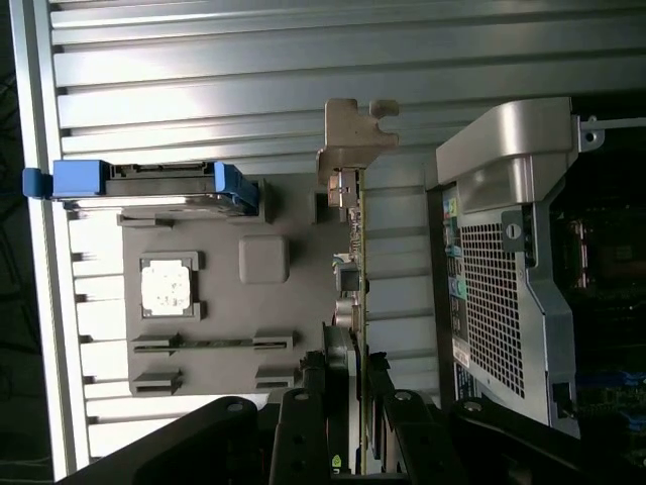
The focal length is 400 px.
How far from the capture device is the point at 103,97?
0.381 metres

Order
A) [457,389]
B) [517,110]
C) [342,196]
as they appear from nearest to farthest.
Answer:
[342,196], [517,110], [457,389]

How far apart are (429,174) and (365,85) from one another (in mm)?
109

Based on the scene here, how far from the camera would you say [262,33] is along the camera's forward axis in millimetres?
379

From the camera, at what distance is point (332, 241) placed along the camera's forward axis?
37.8 cm

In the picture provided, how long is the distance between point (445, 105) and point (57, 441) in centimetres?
50.1

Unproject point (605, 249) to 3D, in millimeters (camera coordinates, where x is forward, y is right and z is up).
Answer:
(366, 264, -2)

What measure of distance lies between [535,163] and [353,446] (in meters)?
0.177

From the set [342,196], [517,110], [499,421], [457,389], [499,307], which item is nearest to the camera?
[499,421]

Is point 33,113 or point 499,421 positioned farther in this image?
point 33,113

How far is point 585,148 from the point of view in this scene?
21.9cm

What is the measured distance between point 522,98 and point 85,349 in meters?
0.490

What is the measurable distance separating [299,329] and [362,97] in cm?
23.1

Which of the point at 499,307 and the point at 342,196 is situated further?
the point at 499,307

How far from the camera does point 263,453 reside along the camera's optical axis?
0.100 m

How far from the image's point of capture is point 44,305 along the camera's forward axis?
381 millimetres

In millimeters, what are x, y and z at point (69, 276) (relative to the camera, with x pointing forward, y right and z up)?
(382, -245, -28)

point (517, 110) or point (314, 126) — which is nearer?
point (517, 110)

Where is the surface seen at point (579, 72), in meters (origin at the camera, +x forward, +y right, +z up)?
(0.379, 0.249, 0.169)

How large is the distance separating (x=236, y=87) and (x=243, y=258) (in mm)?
217

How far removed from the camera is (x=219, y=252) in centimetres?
37.7

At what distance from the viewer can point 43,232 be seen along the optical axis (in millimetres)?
379

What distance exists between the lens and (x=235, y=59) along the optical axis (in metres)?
0.380
